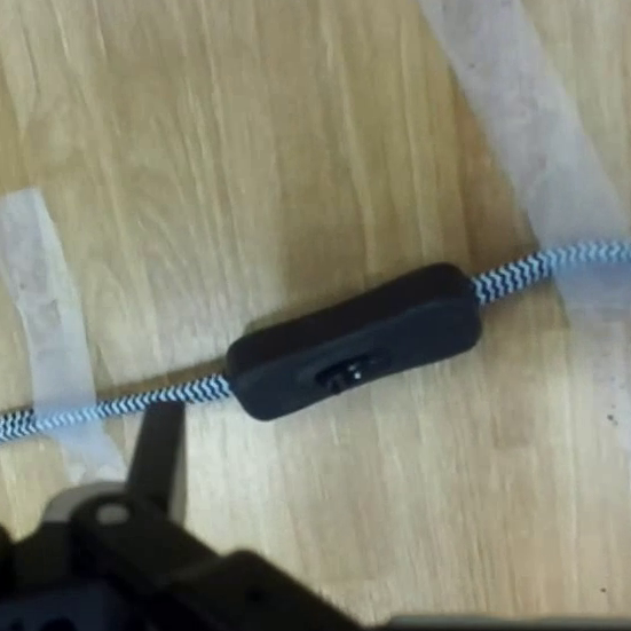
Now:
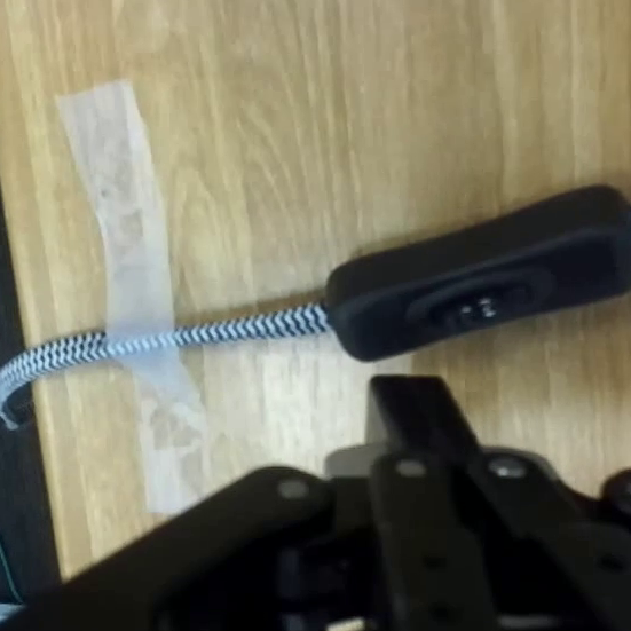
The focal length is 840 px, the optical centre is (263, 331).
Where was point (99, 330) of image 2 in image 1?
[26, 408]
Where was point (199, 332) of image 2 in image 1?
[119, 405]
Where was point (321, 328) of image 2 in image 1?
[225, 394]
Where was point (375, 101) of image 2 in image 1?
[254, 199]
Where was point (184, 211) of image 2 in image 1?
[97, 298]
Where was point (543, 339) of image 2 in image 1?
[410, 387]
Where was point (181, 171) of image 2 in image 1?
[91, 264]
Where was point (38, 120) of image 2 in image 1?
out of view
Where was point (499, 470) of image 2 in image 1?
on the gripper
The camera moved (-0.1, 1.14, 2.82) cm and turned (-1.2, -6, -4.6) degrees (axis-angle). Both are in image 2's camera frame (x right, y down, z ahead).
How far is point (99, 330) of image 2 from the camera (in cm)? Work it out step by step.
Same point in image 1: (26, 408)
Lens distortion: small
Without the rotation = (26, 408) rotated by (1.2, 6, 4.6) degrees = (114, 373)
Disparity in y = 373 - 330 = 43 px
Pixels from centre = 373 - 331 = 42 px
Depth = (focal length · move down - pixels from centre · move ahead) / disparity = (840 · 1.14 - 42 · 2.82) / 43 = (957.6 - 118.44) / 43 = 839.16 / 43 = 19.5 cm
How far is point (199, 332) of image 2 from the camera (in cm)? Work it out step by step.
Same point in image 1: (119, 405)
Lens distortion: small
Without the rotation = (119, 405) rotated by (1.2, 6, 4.6) degrees = (204, 378)
Disparity in y = 378 - 332 = 46 px
Pixels from centre = 378 - 331 = 47 px
Depth = (focal length · move down - pixels from centre · move ahead) / disparity = (840 · 1.14 - 47 · 2.82) / 46 = (957.6 - 132.54) / 46 = 825.06 / 46 = 17.9 cm
